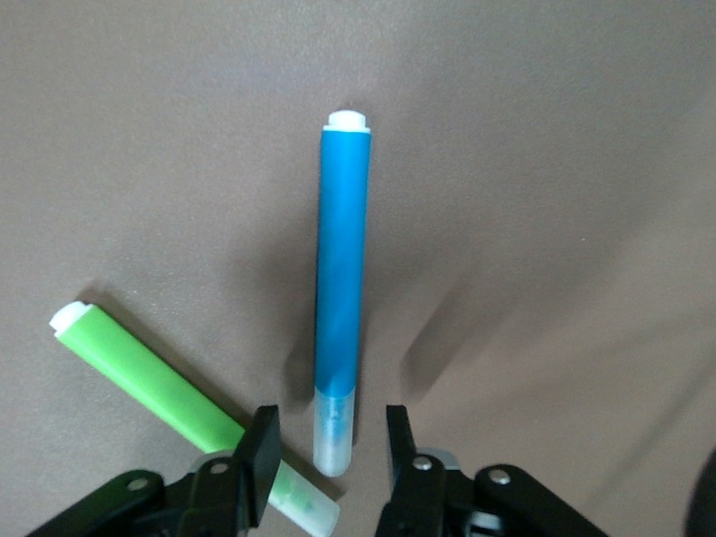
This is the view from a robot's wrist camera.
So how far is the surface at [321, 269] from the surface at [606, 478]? roughly 16.7 cm
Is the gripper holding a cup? No, it isn't.
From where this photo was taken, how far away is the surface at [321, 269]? roughly 14.7 cm
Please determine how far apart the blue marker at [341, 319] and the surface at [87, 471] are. roughly 12.2 cm
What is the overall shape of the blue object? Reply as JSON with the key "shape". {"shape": "long cylinder"}
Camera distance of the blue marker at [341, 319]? roughly 14.9 cm
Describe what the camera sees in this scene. A blue marker and a green marker, both with clear caps and white ends, lie on a plain greyish-brown surface. The black fingers of a gripper reach in from the bottom edge, and one of them partly covers the green marker. Soft shadows fall across the surface.
